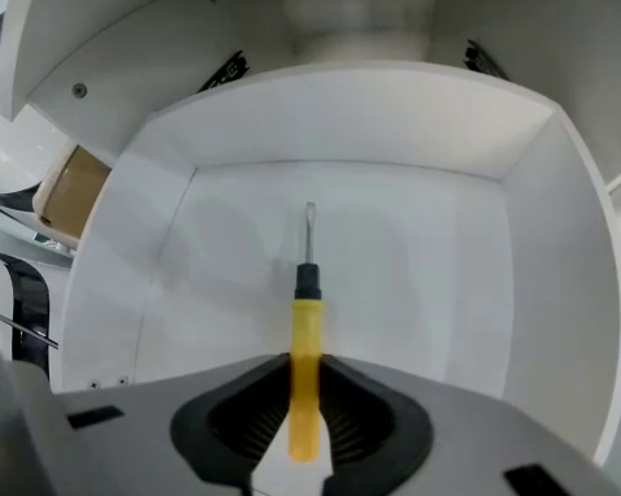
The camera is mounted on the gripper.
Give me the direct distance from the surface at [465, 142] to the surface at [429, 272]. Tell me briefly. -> Around 10.1cm.
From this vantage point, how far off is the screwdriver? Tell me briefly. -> Its depth is about 10.7cm.
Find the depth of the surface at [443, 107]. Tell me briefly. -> 9.6cm or so.
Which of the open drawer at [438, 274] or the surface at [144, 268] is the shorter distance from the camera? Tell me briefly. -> The open drawer at [438, 274] is closer.
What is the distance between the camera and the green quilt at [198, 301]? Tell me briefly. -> I can't answer that: there isn't a green quilt in the photo.
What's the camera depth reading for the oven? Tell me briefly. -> I can't find the oven in this picture.
